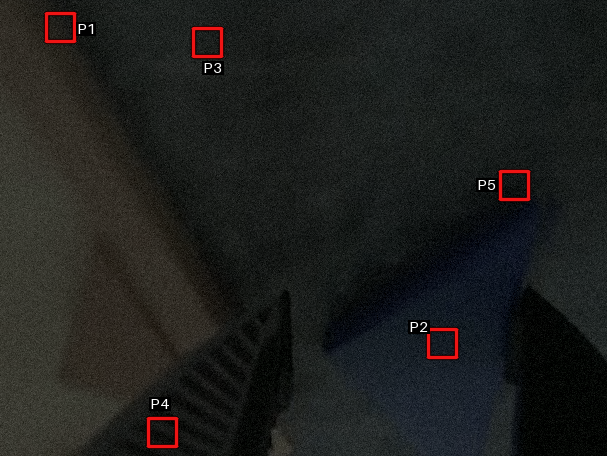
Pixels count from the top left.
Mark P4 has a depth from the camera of 9 centimeters.
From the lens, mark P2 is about 12 centimeters away.
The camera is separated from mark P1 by 10 centimeters.
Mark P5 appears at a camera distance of 11 centimeters.
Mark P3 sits 10 centimeters from the camera.
